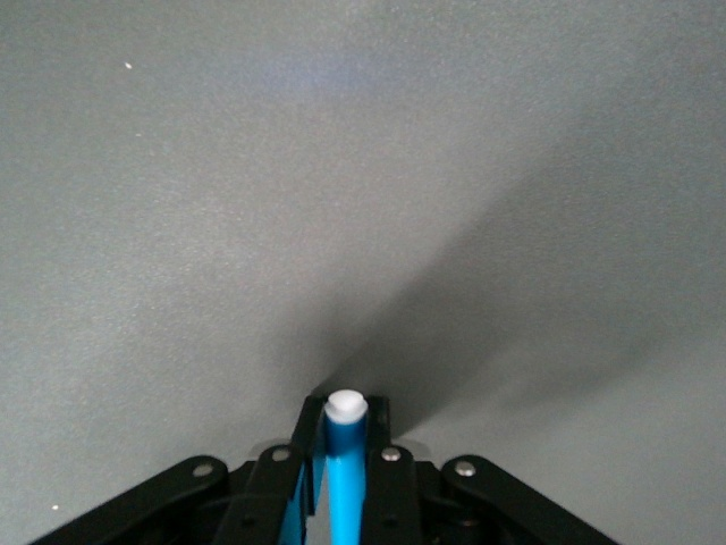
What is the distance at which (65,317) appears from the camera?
14.9cm

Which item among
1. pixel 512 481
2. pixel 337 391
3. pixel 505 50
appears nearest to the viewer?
pixel 512 481

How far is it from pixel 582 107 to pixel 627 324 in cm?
7.4

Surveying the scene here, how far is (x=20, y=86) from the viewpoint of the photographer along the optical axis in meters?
0.130

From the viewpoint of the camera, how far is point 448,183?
0.450 ft

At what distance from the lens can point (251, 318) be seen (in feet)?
0.488

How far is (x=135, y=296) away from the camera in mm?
147

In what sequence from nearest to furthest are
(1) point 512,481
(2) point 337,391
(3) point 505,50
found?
1. (1) point 512,481
2. (3) point 505,50
3. (2) point 337,391

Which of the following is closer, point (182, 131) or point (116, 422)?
point (182, 131)

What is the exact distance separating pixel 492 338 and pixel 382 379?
0.133ft

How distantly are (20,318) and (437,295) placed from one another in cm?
14.2

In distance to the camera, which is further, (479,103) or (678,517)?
(678,517)

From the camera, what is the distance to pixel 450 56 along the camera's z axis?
12.8 cm

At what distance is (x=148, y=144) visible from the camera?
0.134 m

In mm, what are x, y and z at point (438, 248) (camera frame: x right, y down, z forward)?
(23, -8, 142)

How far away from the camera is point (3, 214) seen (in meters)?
0.140

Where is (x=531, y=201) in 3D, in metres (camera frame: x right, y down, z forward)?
(0.052, -0.023, 0.138)

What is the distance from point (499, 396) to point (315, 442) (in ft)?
0.221

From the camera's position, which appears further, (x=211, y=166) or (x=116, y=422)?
(x=116, y=422)

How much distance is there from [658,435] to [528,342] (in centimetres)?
6.4

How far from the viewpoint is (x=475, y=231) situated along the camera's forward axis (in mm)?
141

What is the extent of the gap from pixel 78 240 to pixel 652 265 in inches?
7.42

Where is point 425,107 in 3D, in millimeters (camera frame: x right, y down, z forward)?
(18, -50, 131)
